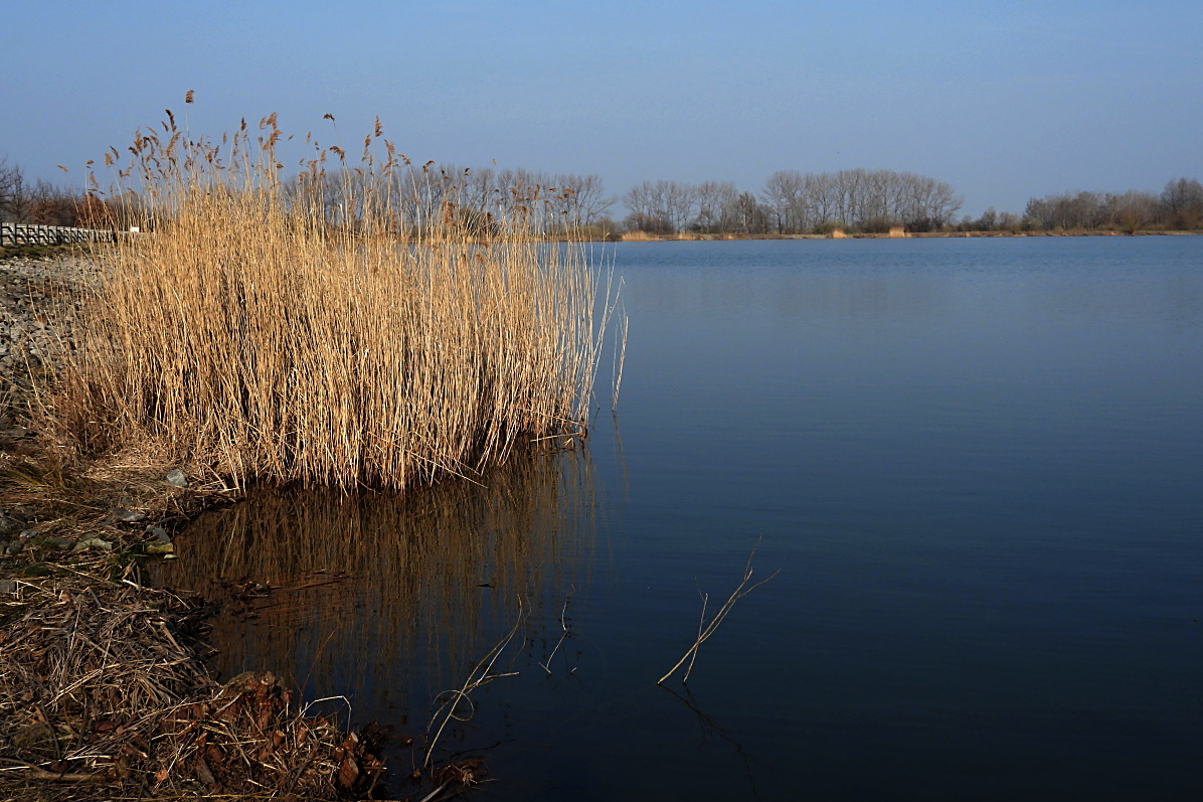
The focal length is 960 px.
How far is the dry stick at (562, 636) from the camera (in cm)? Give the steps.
Edge pixels: (572, 593), (543, 669)
Actual size ~ 35.4 cm
Size in the image = sqrt((572 - 543)**2 + (669 - 593)**2) = 81 px
Distance = focal length * actual size / size in the image = 960 * 35.4 / 81 = 419.6 cm
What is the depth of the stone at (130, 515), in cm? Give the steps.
Edge pixels: (109, 513), (146, 517)
Actual size ~ 19.6 cm
Size in the image = sqrt((146 - 109)**2 + (517 - 513)**2) = 37 px
Distance = focal length * actual size / size in the image = 960 * 19.6 / 37 = 508.5 cm
